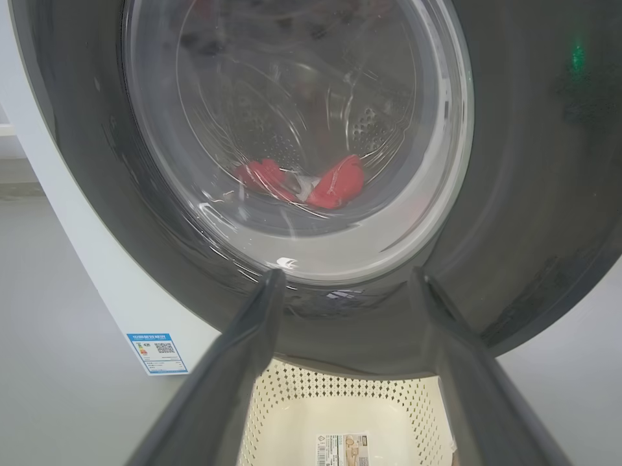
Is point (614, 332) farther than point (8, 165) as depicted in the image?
No

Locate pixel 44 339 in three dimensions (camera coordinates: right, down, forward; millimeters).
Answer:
(-565, 228, 718)

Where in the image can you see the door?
(581, 194)

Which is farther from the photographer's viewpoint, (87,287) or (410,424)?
(87,287)

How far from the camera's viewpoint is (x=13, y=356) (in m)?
0.69

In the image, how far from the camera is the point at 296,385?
548mm

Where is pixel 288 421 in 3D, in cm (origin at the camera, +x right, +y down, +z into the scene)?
(-3.7, 31.4, 53.6)

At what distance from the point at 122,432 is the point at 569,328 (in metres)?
0.89

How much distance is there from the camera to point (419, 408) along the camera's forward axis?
474 millimetres

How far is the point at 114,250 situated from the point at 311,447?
40.8cm

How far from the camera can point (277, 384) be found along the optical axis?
538 millimetres

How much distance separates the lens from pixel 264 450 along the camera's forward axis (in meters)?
0.51

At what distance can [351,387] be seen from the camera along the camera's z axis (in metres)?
0.54

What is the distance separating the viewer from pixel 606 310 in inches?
25.90

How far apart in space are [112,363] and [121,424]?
13.7 cm

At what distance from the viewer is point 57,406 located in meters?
0.60

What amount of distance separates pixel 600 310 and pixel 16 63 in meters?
1.07

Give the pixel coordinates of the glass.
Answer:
[334,184]

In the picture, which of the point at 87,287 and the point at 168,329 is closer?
the point at 168,329
